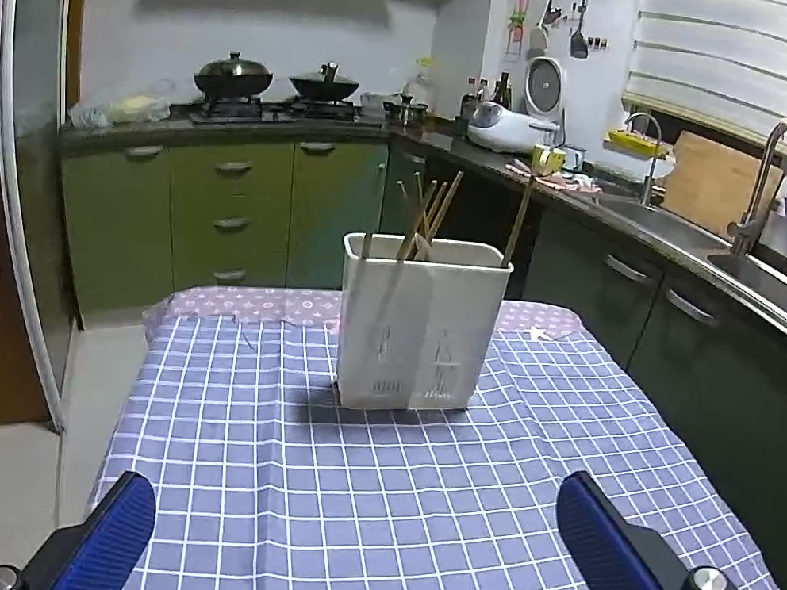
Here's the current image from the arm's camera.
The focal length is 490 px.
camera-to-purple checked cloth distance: 35 cm.
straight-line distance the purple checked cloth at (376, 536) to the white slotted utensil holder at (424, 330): 18 cm.
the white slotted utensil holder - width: 14 cm.
